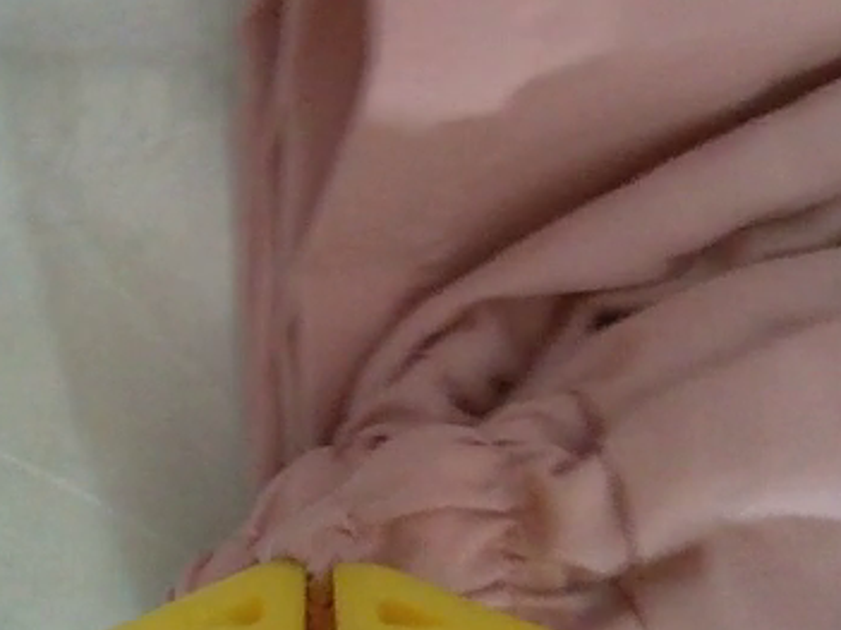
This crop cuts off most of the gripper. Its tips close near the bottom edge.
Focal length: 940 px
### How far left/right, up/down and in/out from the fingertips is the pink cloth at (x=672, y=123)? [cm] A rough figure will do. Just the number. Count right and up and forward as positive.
5, 3, 5

